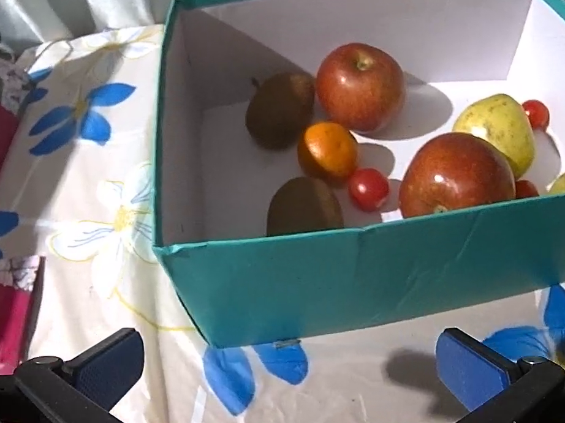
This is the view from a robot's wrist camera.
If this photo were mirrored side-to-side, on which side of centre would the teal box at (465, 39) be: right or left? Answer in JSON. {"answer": "left"}
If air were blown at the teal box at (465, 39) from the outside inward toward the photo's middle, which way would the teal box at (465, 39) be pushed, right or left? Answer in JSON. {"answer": "left"}
